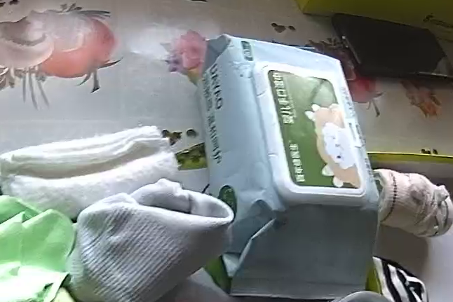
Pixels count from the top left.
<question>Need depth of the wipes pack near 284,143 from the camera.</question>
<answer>235 millimeters</answer>
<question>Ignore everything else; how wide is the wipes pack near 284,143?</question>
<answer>99 millimeters</answer>
